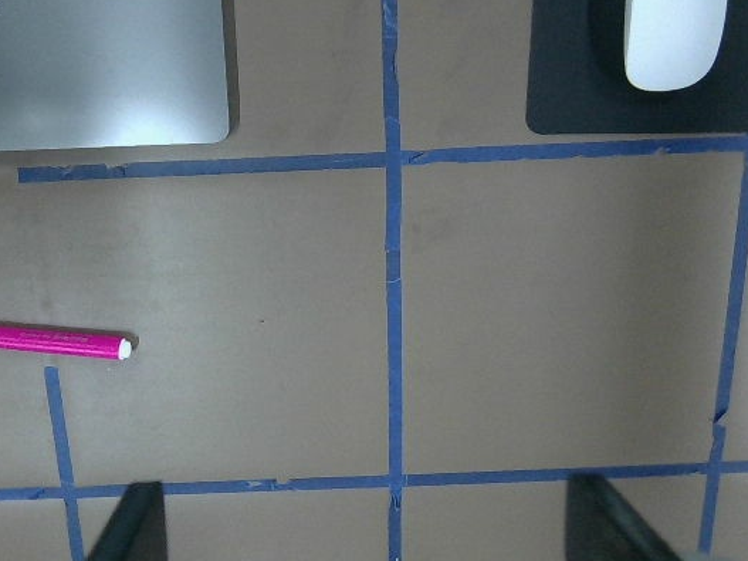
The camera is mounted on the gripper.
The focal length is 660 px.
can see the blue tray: No.
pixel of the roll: Roll not visible.
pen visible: Yes.
